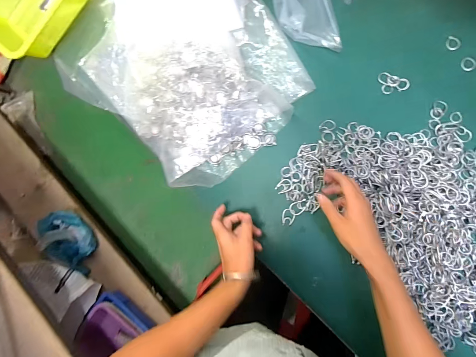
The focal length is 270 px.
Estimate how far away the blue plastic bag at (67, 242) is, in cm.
105.7
